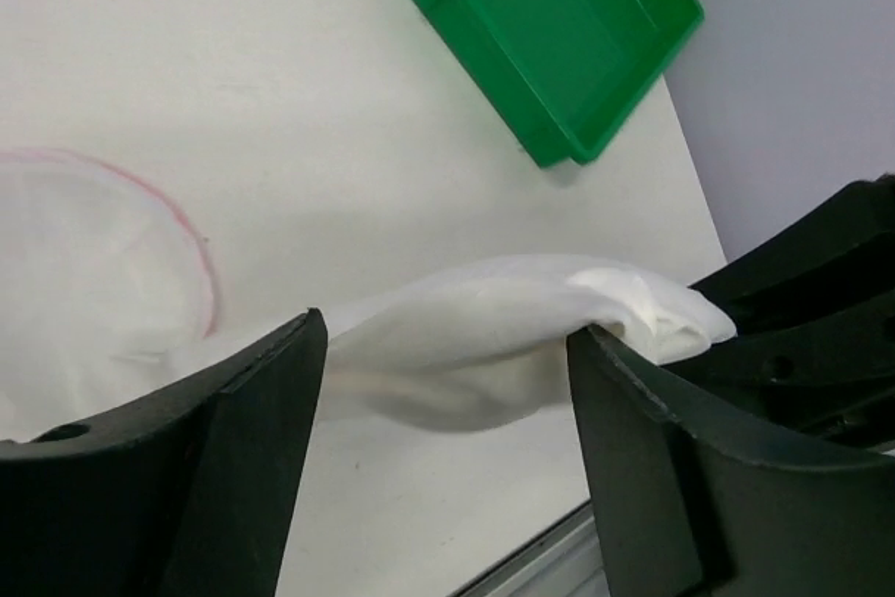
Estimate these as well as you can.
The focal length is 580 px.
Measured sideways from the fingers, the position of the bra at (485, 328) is 0.01 meters to the right.
